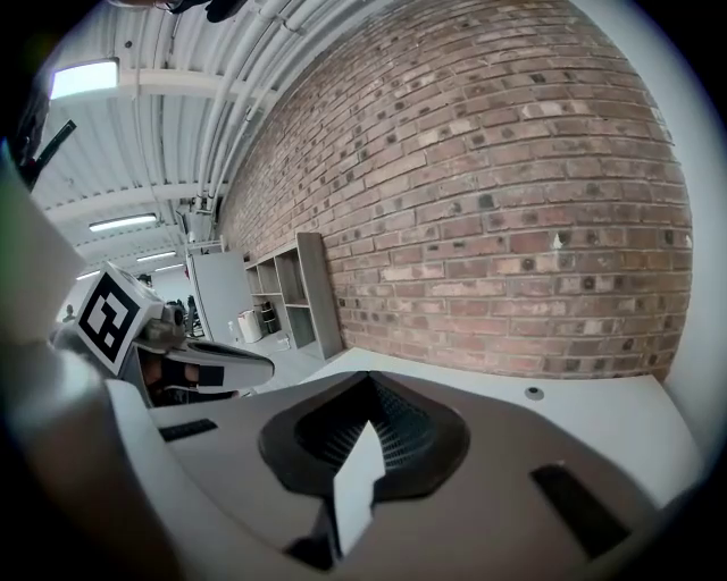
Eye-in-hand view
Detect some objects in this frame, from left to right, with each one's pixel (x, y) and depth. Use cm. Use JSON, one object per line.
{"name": "black coffee maker", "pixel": [268, 314], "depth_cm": 121.0}
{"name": "grey wooden shelf", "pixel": [294, 277], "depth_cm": 92.1}

